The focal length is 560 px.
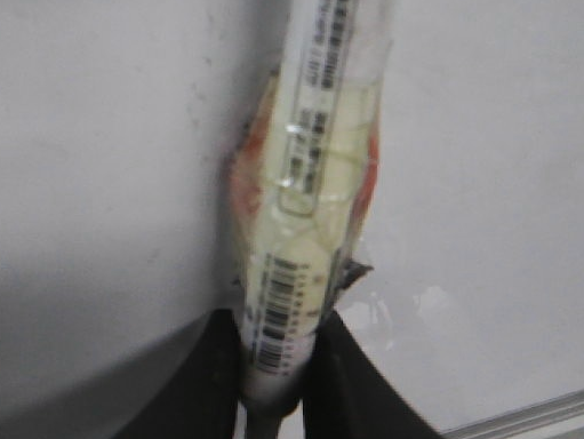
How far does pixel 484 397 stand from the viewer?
0.546 ft

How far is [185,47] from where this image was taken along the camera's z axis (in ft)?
0.298

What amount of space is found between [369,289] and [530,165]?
47 mm

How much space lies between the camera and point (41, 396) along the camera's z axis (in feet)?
0.375

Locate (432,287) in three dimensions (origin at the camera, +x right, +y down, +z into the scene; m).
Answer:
(0.034, 0.016, 0.140)

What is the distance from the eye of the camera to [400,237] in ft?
0.426

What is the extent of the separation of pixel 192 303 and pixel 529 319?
0.094 metres

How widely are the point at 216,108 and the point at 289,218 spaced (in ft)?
0.084

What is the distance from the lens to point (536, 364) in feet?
0.546

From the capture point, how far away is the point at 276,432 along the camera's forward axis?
112mm

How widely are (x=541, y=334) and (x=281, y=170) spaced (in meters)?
0.111

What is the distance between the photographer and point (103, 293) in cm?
10.7

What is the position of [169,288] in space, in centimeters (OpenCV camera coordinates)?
(-2.4, 1.3, 11.0)

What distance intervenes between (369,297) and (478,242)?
0.096 feet

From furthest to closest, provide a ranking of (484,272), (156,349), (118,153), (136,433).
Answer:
(484,272) > (156,349) > (118,153) > (136,433)

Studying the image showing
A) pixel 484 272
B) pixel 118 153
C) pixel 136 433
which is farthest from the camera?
pixel 484 272

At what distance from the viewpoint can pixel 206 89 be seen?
0.095 m

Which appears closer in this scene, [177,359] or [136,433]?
[136,433]

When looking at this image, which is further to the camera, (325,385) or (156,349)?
(156,349)

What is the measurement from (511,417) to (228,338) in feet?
0.377

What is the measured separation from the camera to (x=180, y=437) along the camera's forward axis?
0.072 metres

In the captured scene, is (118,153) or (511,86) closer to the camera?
(118,153)

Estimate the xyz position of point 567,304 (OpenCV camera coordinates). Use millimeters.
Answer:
(75, 23, 158)
